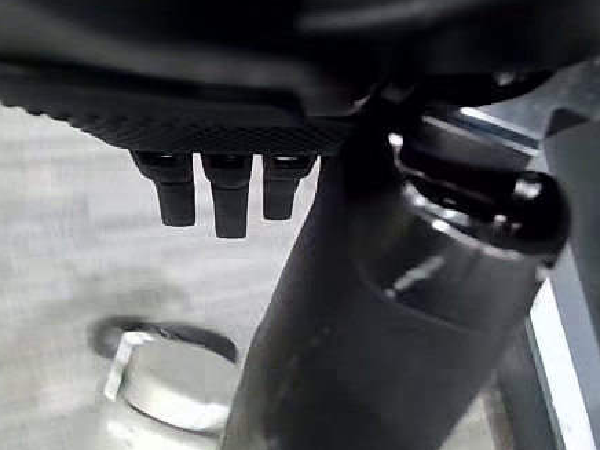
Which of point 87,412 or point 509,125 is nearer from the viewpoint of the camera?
point 509,125

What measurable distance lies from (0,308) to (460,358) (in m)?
0.582

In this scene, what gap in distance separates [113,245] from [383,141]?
0.553 meters

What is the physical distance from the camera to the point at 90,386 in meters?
0.518

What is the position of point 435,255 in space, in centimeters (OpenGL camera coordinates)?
(1.9, -0.5, -6.3)

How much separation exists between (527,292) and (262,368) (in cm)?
5.2

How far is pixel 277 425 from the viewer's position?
0.282 feet

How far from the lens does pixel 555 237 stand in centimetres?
6.5

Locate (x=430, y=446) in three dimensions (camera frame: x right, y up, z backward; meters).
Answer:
(0.023, -0.039, -0.076)

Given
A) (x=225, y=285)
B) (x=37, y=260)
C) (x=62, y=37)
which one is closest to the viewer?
(x=62, y=37)

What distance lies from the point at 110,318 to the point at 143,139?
1.723 ft

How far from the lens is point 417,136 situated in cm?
6.6

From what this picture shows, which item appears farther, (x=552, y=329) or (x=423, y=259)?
(x=552, y=329)

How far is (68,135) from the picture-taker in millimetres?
553

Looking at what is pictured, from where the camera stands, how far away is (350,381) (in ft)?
0.242

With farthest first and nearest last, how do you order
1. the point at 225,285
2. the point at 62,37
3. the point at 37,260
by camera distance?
the point at 225,285 → the point at 37,260 → the point at 62,37

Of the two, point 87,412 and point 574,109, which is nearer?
point 574,109

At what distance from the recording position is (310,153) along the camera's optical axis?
88 mm

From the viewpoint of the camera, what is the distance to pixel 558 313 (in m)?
0.613

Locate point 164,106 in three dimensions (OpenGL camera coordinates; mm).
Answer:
(-22, 19, -66)

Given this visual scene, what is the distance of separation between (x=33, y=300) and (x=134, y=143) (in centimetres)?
53.1

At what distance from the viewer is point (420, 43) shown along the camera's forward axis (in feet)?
0.184
